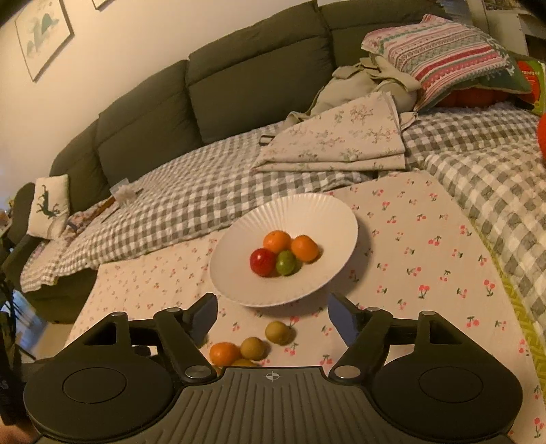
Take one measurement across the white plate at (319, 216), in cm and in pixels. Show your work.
Real size ≈ 20.9 cm
Edge pixels: (214, 284), (354, 216)
Apparent size = √((354 - 214)² + (284 - 216)²) = 156 px
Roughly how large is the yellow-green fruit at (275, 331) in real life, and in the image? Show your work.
Real size ≈ 3.0 cm
Edge pixels: (265, 328), (291, 337)
Apparent size = √((291 - 265)² + (337 - 328)²) = 28 px
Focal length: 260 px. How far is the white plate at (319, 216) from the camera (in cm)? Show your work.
Distance from the camera = focal length · real size / apparent size = 260 · 20.9 / 156 = 34.8 cm
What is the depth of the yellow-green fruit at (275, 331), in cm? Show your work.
Distance from the camera = focal length · real size / apparent size = 260 · 3.0 / 28 = 27.9 cm
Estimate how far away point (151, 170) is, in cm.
101.0
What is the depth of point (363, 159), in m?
0.428
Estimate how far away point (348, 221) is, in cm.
32.7
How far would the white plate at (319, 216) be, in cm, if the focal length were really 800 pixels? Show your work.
Distance from the camera = focal length · real size / apparent size = 800 · 20.9 / 156 = 107.2 cm
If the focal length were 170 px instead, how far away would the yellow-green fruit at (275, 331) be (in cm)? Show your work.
Distance from the camera = focal length · real size / apparent size = 170 · 3.0 / 28 = 18.2 cm
